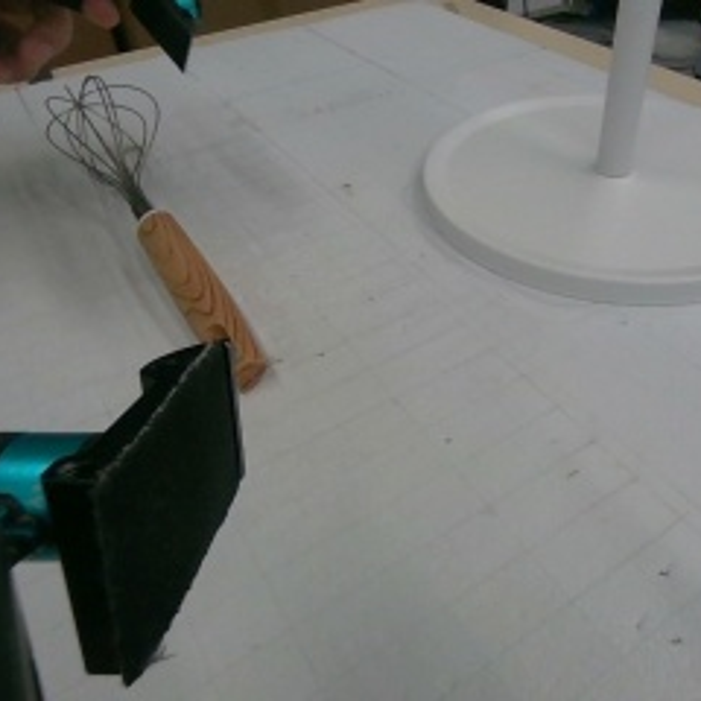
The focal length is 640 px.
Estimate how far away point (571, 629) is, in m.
0.176
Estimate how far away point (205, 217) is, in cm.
34.7
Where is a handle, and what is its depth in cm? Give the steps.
Location: (197, 287)
Edges: (181, 311), (223, 286)
Size in the image = √((223 − 181)² + (311 − 286)²) = 49 px
Physical size ≈ 2.0 cm
Distance from the camera = focal length × physical size / size in the image = 640 × 2.0 / 49 = 26.1 cm
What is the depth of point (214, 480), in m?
0.092
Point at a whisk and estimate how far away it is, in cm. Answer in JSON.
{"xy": [106, 115], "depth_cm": 45.8}
